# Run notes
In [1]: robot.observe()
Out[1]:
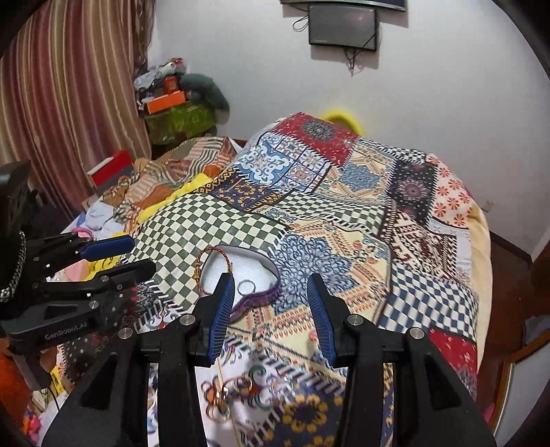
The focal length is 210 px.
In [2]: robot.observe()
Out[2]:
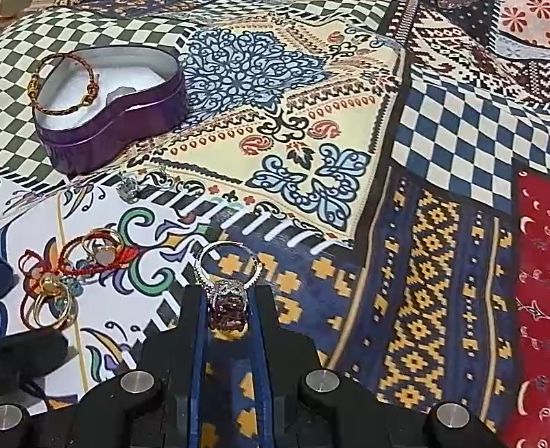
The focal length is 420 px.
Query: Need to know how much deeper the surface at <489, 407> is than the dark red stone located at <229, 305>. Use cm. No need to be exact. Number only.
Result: 2
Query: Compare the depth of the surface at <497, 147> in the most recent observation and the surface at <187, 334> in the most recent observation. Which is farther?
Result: surface at <497, 147> in the most recent observation
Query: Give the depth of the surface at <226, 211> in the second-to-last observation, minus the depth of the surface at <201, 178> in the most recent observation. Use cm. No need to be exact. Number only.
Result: 16
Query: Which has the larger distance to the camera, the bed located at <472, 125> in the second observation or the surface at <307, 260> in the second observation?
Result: bed located at <472, 125> in the second observation
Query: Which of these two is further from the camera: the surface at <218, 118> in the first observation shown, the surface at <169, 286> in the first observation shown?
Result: surface at <218, 118> in the first observation shown
